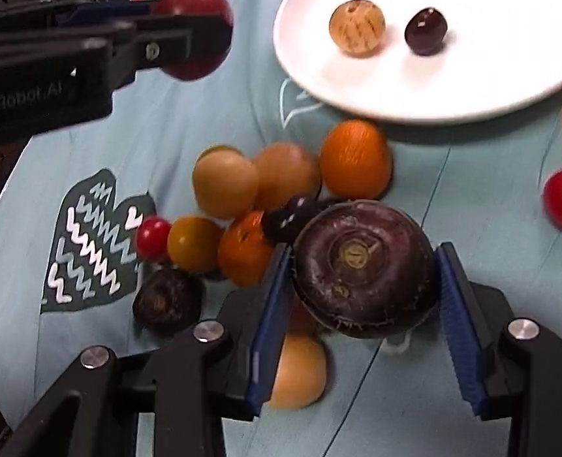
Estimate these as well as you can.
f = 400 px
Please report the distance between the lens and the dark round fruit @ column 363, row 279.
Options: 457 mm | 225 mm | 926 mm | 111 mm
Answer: 111 mm
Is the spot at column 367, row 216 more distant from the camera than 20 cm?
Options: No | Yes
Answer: No
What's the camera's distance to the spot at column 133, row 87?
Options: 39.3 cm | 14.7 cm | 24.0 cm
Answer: 39.3 cm
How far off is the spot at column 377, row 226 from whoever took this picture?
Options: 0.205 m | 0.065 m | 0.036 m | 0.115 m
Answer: 0.115 m
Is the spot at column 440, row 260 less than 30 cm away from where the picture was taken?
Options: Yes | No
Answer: Yes
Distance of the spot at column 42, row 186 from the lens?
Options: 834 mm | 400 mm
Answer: 400 mm
